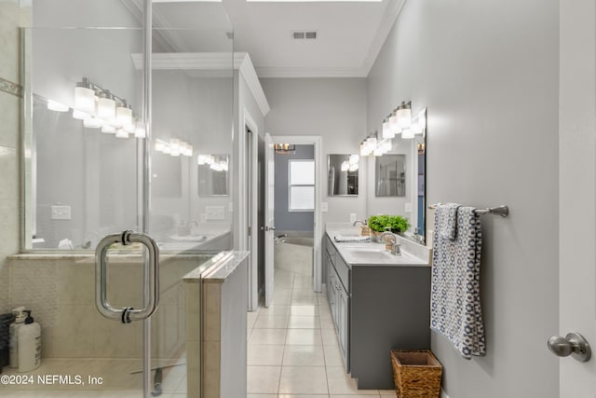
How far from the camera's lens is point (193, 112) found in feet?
5.07

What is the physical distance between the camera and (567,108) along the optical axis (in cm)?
80

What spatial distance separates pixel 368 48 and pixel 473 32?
2.45 metres

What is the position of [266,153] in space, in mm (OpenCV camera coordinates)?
(-378, -553, 4227)

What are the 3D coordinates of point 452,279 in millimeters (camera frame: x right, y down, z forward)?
(783, 407, 1771)

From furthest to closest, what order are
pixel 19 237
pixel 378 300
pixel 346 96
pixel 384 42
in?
1. pixel 346 96
2. pixel 384 42
3. pixel 378 300
4. pixel 19 237

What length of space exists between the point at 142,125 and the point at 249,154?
295 cm

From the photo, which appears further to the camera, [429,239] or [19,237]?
[429,239]

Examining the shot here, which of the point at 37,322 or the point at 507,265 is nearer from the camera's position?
the point at 37,322

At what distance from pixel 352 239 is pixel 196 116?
2.55 m

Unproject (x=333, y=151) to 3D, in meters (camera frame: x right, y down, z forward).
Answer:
(0.49, -0.65, 4.75)

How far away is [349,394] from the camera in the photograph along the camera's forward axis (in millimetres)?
2242

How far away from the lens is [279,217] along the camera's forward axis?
23.8ft

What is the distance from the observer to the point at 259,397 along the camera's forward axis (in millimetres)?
2236

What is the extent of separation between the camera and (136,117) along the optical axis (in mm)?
1132

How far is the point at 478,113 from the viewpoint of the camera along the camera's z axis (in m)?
1.70

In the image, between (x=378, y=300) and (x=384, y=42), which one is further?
(x=384, y=42)

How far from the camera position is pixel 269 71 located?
15.3 ft

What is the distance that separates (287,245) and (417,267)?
3.88 m

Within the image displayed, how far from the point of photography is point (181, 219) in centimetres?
143

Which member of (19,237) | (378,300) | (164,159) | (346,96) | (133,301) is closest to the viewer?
(19,237)

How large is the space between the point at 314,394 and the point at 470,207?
5.02 ft

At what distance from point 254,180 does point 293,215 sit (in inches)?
128
